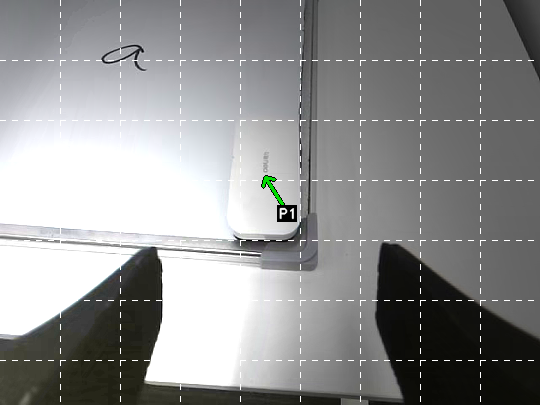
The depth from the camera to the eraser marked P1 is 36 cm.
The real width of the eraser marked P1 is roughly 6 cm.
